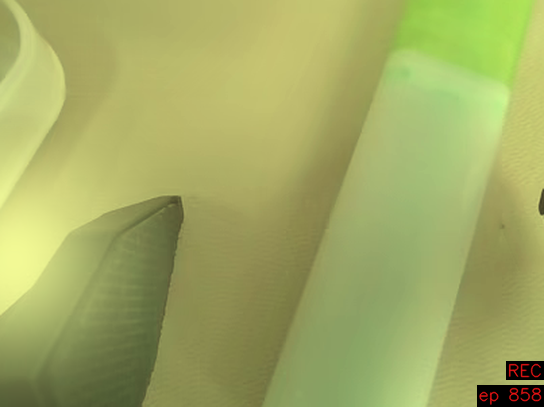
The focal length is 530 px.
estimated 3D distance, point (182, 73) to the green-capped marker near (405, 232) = 55 mm
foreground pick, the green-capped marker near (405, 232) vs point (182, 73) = the green-capped marker near (405, 232)
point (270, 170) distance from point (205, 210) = 14 mm
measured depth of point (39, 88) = 97 mm
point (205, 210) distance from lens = 101 mm
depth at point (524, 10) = 99 mm
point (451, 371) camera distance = 92 mm
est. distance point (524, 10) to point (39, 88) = 93 mm
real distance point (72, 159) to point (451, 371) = 79 mm
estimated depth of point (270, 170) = 104 mm
